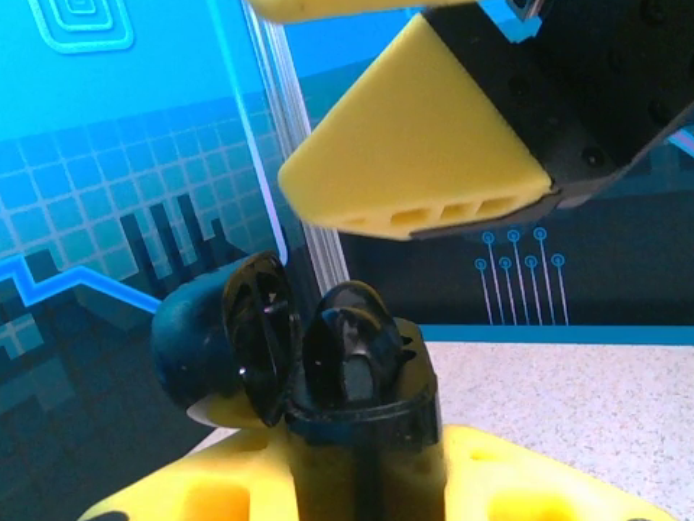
Q1. how about the spot at <511, 139>, is it farther than 9 cm from the camera
Return a boolean.
A1. True

Q2. how about the spot at <81, 164>, is it farther than 100 cm from the camera
Return a boolean.
A2. False

Q3. how about the spot at <116, 255>, is it farther than 100 cm from the camera
Return a boolean.
A3. False

Q4. how about the spot at <434, 239>, is it farther than 40 cm from the camera
Return a boolean.
A4. True

Q5. how about the spot at <473, 439>, is it farther than 3.6 cm from the camera
Return a boolean.
A5. True

Q6. how about the spot at <583, 275>, is it farther than 40 cm from the camera
Return a boolean.
A6. True

Q7. Is the spot at <216, 84> in excess of 100 cm from the lens? Return a boolean.
A7. False

